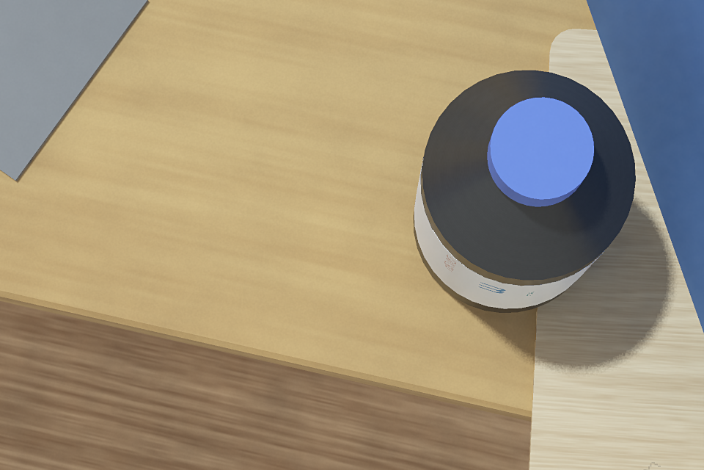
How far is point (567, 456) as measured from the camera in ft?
2.148

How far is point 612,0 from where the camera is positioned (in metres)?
0.637

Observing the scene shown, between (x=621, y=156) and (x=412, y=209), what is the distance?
12.1 centimetres

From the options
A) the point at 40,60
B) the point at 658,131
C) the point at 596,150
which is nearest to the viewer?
the point at 596,150

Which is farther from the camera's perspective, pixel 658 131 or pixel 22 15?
pixel 22 15

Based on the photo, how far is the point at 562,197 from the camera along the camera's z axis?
53.4 cm

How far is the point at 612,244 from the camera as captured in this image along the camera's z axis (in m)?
0.666

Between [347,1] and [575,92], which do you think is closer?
[575,92]

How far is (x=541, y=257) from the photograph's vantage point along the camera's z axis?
562 mm

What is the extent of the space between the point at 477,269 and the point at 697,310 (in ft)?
0.394

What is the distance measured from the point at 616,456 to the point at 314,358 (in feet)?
0.370

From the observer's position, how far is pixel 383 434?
154.2 centimetres

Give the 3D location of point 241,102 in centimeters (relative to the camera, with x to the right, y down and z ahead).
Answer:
(-4.1, -4.9, 67.7)

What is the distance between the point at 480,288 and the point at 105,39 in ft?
0.572

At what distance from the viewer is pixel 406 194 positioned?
2.203 ft

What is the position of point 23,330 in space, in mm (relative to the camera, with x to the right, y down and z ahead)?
(-277, 80, 1556)

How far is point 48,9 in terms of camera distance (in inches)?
26.75

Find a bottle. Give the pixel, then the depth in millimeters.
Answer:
[521,189], 531 millimeters
